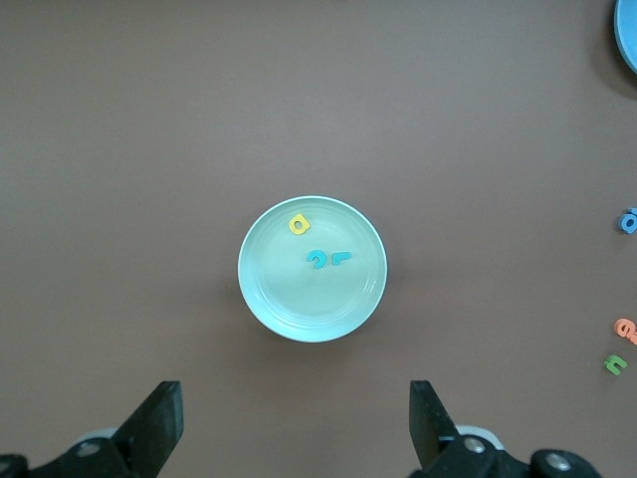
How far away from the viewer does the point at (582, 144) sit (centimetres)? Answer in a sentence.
The camera sees the point at (582, 144) at a depth of 52.1cm.

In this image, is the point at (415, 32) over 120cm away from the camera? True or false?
false

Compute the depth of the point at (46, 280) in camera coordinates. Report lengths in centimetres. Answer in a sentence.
From the viewpoint of this photo, the point at (46, 280) is 53.3cm away.

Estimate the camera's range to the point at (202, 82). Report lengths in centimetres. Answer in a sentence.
The point at (202, 82) has a depth from the camera of 50.4cm.

